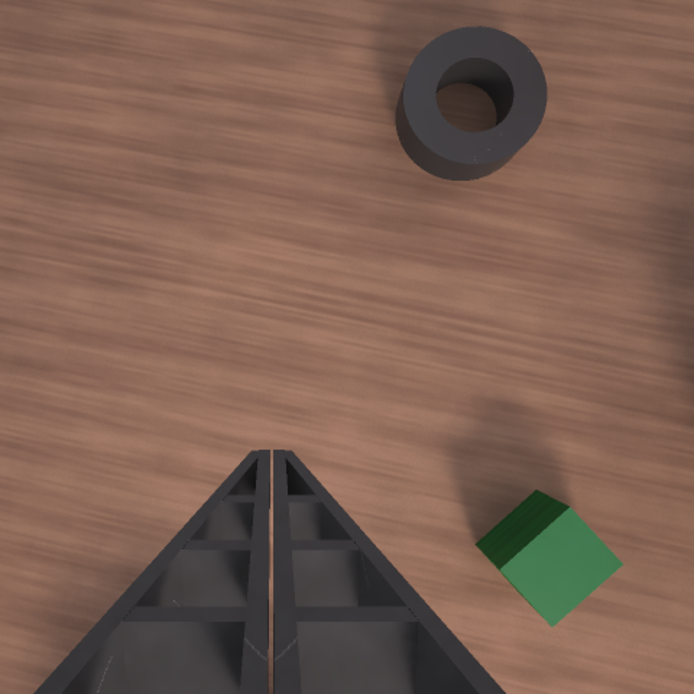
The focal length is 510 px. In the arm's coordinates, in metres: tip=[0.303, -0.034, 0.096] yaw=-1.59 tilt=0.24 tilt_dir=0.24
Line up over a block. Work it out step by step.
Block: pixel (548, 555)
Going straight down, the gripper lands at: (287, 418)
Offset right in the image ≈ 0.100 m
Offset up in the image ≈ -0.048 m
Image right, in the arm's axes = (cos(yaw), sin(yaw)) = (cos(-1.59), sin(-1.59)) = (-0.019, -1.000)
Image up, in the arm's axes = (-sin(yaw), cos(yaw)) = (1.000, -0.019)
Move = offset right * image right + offset up * image up = 0.100 * (-0.019, -1.000) + (-0.048) * (1.000, -0.019) = (-0.050, -0.099) m
Target = tip + move = (0.303, -0.034) + (-0.050, -0.099) = (0.253, -0.133) m
Distance to move = sqrt((-0.050)^2 + (-0.099)^2) = 0.111 m
Lined up to begin with (within 0.02 m)? 0.111 >= 0.02, so no
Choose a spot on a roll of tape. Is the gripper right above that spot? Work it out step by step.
Roll of tape: pixel (486, 71)
Going straight down, the gripper lands at: (287, 418)
Offset right in the image ≈ 0.086 m
Offset up in the image ≈ 0.152 m
Image right, in the arm's axes = (cos(yaw), sin(yaw)) = (cos(-1.59), sin(-1.59)) = (-0.019, -1.000)
Image up, in the arm's axes = (-sin(yaw), cos(yaw)) = (1.000, -0.019)
Move = offset right * image right + offset up * image up = 0.086 * (-0.019, -1.000) + 0.152 * (1.000, -0.019) = (0.150, -0.089) m
Target = tip + move = (0.303, -0.034) + (0.150, -0.089) = (0.453, -0.123) m
Distance to move = sqrt(0.150^2 + (-0.089)^2) = 0.174 m
Lined up (within 0.02 m)? 0.174 >= 0.02, so no
